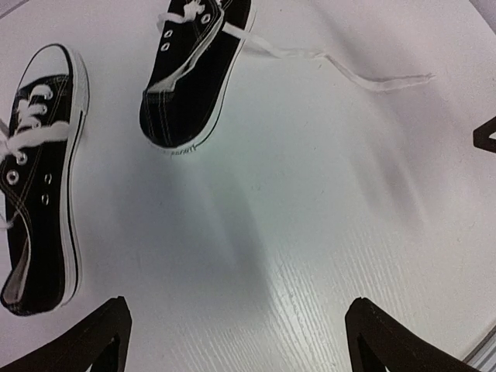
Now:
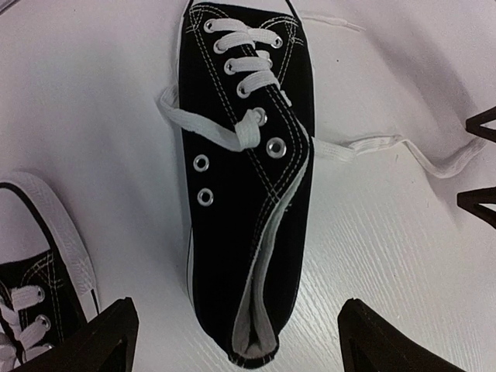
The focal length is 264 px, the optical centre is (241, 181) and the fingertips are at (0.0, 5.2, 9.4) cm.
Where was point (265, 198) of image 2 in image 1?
[195, 41]
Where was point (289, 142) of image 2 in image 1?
[212, 14]
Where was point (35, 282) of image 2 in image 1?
[50, 87]
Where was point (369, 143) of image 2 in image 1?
[295, 52]
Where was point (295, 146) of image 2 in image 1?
[214, 14]
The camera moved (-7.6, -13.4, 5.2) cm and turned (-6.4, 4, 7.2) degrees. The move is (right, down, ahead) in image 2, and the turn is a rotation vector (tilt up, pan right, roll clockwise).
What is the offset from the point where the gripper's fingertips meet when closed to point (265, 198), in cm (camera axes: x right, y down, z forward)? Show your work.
Match in image 1: (195, 41)
Lens distortion: too large to triangulate
Depth by eye ~ 12.1 cm
Right of the camera = (x - centre x) * depth / focal length = (265 - 241) * 12.1 / 264 = 1.1 cm
Down from the camera = (y - centre y) * depth / focal length = (198 - 181) * 12.1 / 264 = 0.8 cm
Offset = (right, down, depth) - fingertips = (1.1, 0.8, 12.1) - (0.0, 5.2, 9.4) = (1.1, -4.4, 2.7) cm
Between the fingers? no
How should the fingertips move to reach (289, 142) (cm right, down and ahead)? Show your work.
Match in image 1: (212, 14)
Lens distortion: too large to triangulate
Depth by eye ~ 11.6 cm
Right of the camera = (x - centre x) * depth / focal length = (289 - 241) * 11.6 / 264 = 2.1 cm
Down from the camera = (y - centre y) * depth / focal length = (142 - 181) * 11.6 / 264 = -1.7 cm
Offset = (right, down, depth) - fingertips = (2.1, -1.7, 11.6) - (0.0, 5.2, 9.4) = (2.1, -6.9, 2.2) cm
Between the fingers? no
